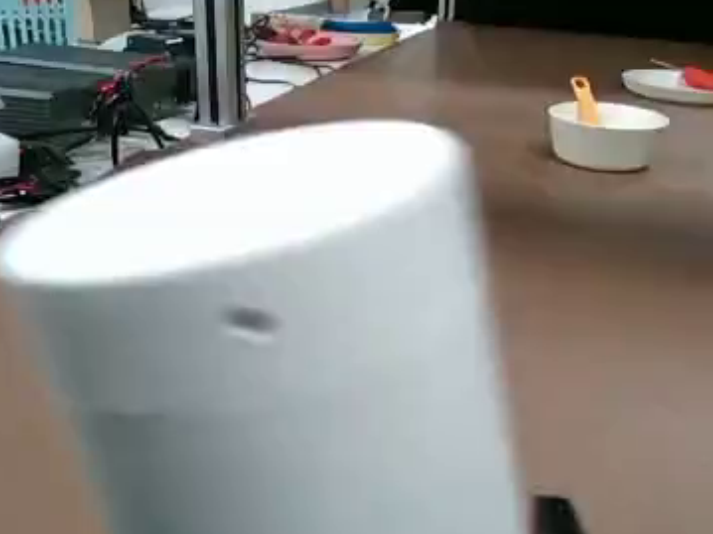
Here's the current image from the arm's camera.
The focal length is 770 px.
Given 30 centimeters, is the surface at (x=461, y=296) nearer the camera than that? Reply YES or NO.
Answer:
YES
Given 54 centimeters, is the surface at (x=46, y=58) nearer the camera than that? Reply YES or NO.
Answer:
NO
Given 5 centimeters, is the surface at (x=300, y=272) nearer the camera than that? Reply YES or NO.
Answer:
NO
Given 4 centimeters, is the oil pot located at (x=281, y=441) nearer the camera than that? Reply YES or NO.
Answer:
NO
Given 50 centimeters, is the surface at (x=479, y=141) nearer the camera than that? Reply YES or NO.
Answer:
NO
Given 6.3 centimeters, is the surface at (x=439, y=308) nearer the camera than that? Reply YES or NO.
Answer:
NO
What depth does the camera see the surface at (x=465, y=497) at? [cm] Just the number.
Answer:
10.8
